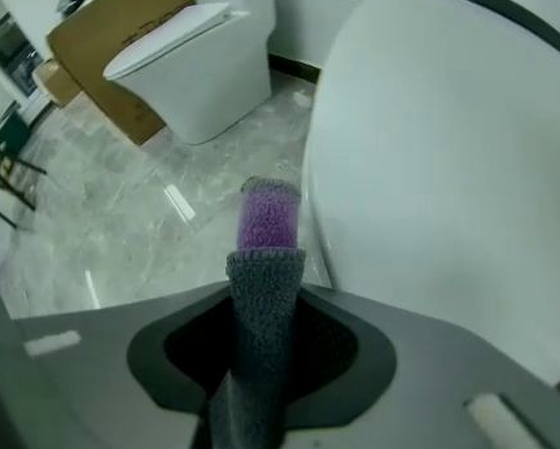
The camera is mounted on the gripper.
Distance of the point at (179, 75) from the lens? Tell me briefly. Roughly 434 millimetres from the viewpoint.
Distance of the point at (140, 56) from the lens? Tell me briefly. Roughly 334 millimetres from the viewpoint.
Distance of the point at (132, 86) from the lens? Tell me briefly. Roughly 401 millimetres from the viewpoint.
